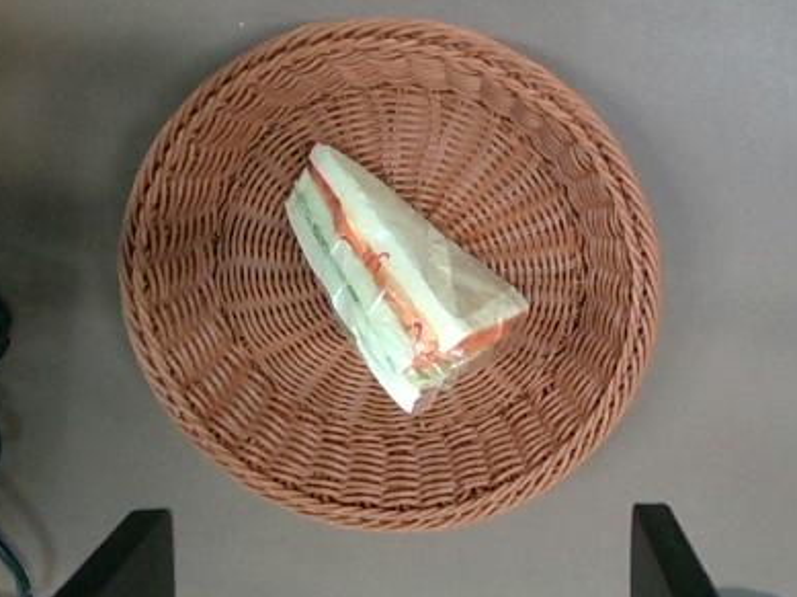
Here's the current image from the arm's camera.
Question: Tell me the width of the basket in the real world. A rough figure will do.
Answer: Around 29 cm.

Question: If I'm looking through this camera, how far away is the basket? A rough figure will do.
Answer: Around 46 cm.

